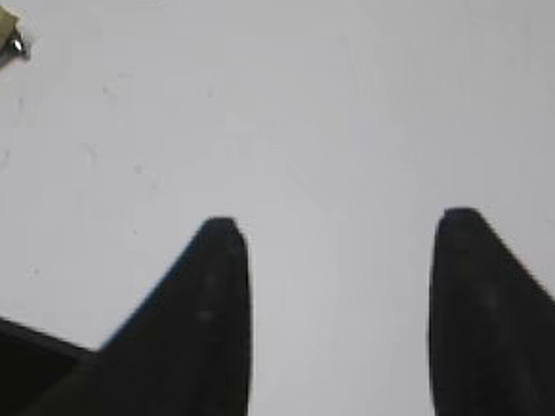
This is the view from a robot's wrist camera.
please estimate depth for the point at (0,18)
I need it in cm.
about 43.3 centimeters
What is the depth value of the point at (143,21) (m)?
about 0.449 meters
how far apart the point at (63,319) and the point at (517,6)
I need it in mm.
about 246 millimeters
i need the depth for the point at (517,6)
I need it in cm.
about 43.4 centimeters
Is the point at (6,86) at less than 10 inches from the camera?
no
